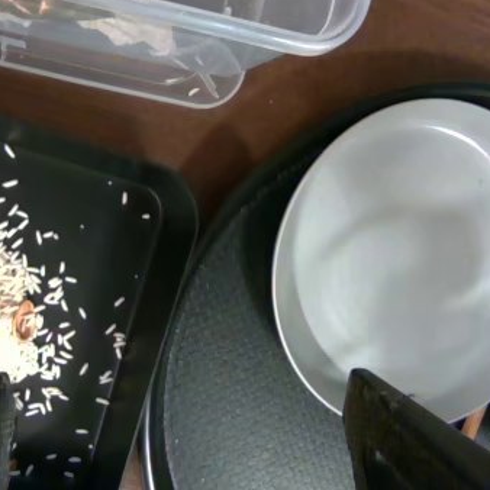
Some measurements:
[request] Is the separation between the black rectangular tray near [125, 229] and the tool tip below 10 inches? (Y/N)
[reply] Y
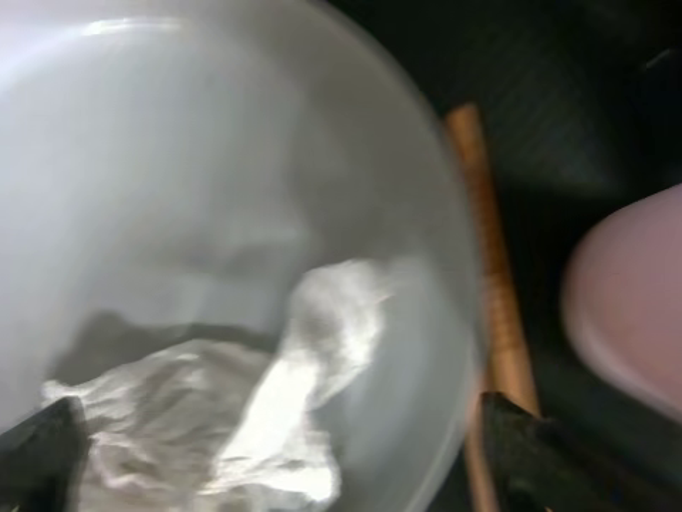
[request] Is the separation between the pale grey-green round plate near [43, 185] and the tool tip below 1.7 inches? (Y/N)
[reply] N
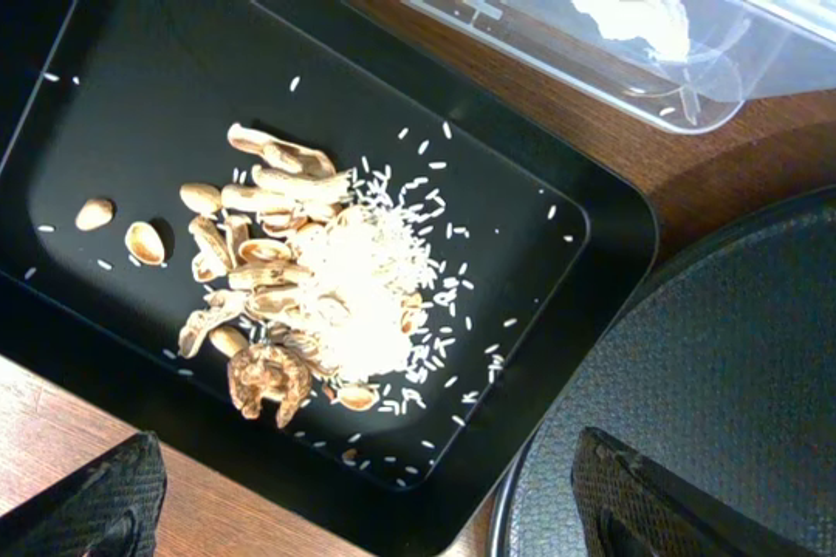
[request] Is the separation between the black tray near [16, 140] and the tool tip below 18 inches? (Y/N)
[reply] Y
